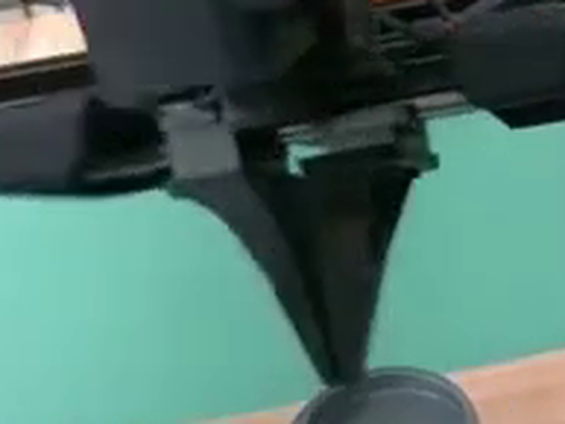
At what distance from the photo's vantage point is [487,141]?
579 millimetres

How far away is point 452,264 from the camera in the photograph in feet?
1.650

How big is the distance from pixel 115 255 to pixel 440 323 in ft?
0.660

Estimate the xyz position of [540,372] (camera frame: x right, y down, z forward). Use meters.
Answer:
(0.104, 0.065, 0.376)

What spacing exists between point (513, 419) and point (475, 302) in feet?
0.401

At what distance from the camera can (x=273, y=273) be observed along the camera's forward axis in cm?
30.3

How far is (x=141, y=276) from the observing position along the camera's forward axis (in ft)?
1.828

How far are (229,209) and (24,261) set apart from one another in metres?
0.318

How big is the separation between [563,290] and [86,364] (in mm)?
246

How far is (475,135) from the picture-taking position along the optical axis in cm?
58.7

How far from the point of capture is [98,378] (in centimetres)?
50.3

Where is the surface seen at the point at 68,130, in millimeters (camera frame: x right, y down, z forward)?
(-62, -23, 316)

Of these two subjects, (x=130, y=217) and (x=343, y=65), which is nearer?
(x=343, y=65)

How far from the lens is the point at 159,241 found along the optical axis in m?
0.577

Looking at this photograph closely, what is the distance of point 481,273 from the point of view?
0.493 m

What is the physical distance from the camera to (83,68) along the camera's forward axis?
73.6cm

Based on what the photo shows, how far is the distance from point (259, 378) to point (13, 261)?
189 millimetres

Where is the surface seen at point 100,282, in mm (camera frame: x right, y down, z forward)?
(-96, 40, 561)

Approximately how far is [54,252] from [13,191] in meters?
0.274
